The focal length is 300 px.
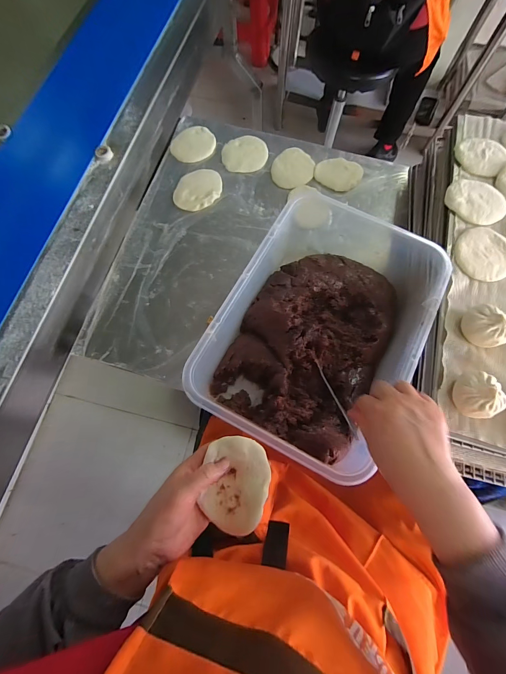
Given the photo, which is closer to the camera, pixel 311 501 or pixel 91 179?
pixel 311 501

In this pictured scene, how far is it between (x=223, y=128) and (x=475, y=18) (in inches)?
63.99

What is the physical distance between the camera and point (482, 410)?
0.371 meters

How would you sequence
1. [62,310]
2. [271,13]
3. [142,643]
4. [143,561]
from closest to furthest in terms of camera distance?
[142,643] → [143,561] → [62,310] → [271,13]

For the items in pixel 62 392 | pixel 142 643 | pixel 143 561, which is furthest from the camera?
pixel 62 392

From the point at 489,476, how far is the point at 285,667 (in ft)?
1.230

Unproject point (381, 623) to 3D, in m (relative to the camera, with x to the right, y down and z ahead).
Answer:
(0.161, 0.359, 0.374)

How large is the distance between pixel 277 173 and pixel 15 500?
4.959ft

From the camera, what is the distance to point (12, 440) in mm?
514

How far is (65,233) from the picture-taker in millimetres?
552

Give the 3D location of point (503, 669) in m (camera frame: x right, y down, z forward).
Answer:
(0.187, 0.249, 0.224)

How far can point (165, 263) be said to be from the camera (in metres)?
0.590

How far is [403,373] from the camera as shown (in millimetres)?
407

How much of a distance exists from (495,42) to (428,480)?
177.8cm

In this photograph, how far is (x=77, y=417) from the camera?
1.326 m

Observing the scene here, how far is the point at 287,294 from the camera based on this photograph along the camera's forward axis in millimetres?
510

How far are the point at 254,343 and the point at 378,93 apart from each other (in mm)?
1650

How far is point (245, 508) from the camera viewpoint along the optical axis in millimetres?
322

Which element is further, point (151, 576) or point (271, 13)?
point (271, 13)

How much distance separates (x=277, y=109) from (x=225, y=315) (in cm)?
171.4

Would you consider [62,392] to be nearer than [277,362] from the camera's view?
No

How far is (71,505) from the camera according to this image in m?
1.261

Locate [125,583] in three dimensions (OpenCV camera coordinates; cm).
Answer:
(-12.5, 24.0, 29.1)
